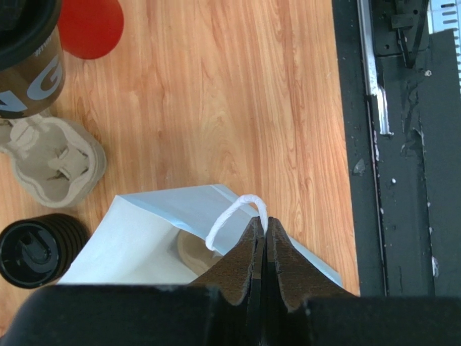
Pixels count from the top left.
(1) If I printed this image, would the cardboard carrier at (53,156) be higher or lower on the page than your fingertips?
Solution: In the image, the cardboard carrier at (53,156) appears higher than the fingertips.
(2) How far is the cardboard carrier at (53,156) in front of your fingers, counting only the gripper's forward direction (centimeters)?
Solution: Looking down the gripper's axis, the fingertips are behind the cardboard carrier at (53,156) by 24 centimeters.
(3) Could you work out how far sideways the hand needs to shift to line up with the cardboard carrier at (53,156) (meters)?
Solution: For the fingers to line up with the cardboard carrier at (53,156), the hand should shift 0.30 meters to the left.
